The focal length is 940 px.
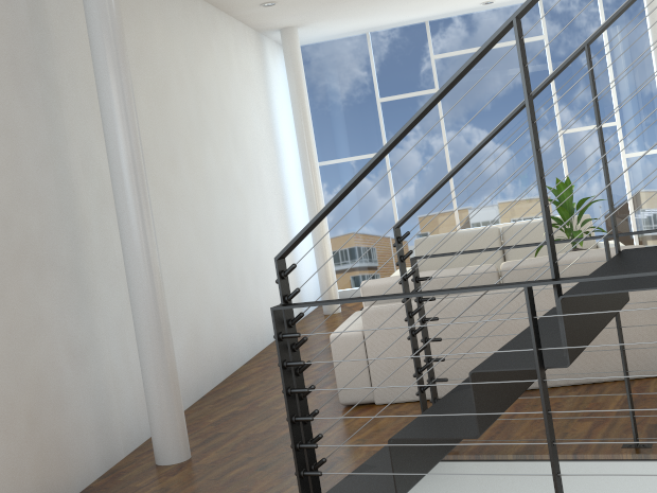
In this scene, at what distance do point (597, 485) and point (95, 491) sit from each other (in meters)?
1.83

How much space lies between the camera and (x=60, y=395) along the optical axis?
3555 mm

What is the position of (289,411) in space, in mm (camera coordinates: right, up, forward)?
(-104, -442, 2528)

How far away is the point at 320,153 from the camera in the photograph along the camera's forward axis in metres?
8.82

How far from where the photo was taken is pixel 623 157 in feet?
27.4

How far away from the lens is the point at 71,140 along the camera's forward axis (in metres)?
3.94

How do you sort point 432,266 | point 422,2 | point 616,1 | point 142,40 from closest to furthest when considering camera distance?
point 142,40, point 432,266, point 422,2, point 616,1

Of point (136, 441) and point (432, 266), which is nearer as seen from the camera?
point (136, 441)

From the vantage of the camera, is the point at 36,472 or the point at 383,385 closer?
the point at 36,472

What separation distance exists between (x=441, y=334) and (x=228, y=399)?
1326 millimetres

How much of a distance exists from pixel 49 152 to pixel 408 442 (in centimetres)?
198

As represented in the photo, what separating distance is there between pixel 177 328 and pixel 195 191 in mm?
965

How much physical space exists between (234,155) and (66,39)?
2.50m

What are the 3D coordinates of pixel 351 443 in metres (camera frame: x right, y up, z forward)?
(0.09, -0.78, 3.74)

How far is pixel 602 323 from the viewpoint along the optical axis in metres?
2.64

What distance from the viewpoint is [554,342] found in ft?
8.37

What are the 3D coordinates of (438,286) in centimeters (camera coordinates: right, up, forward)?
(50, -18, 430)

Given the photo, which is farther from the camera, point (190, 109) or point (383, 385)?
point (190, 109)

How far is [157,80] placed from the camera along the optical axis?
5.11 meters

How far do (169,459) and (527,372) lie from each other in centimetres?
166

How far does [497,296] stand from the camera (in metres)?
4.18

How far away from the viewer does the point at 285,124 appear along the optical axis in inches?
325

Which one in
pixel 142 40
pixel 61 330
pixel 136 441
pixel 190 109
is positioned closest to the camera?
pixel 61 330
